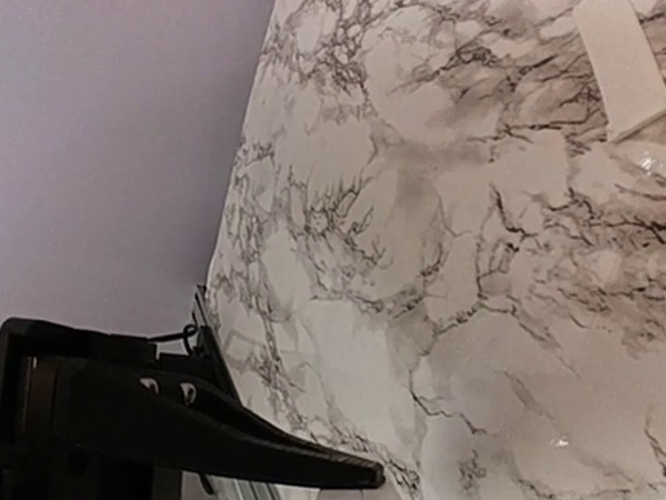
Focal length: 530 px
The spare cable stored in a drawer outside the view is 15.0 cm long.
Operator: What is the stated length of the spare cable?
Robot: 15.0 cm.
Operator: Is point x=532, y=383 set back farther from the camera than point x=269, y=131? Return a boolean.
Robot: false
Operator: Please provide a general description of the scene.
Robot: A white surface with grey and brown marble-like veining fills most of the view, beside a plain pale purple-grey area on the left. A black gripper finger extends from the lower left corner, and a flat, pale object lies near the upper right corner.
Operator: farther from camera: point x=268, y=268 or point x=634, y=446?
Robot: point x=268, y=268
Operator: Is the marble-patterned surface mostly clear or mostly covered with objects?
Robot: Mostly clear.
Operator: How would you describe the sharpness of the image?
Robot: Somewhat soft and grainy.
Operator: Can you tell how far the point near x=619, y=59 is from the camera? Measure in m. Digits only.
Robot: 0.154
Operator: How far from the camera would you say point x=33, y=251 is? Measure in m. Digits only.
Robot: 0.681
